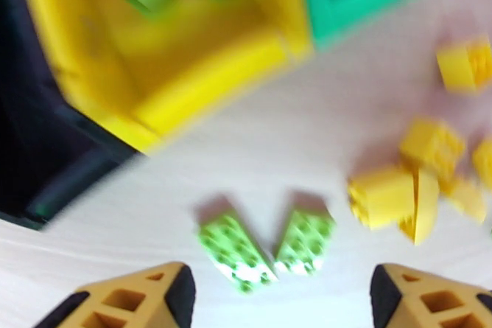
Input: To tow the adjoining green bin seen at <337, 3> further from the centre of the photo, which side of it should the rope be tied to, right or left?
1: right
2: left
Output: 1
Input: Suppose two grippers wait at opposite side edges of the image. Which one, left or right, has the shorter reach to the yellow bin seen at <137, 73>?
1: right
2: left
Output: 2
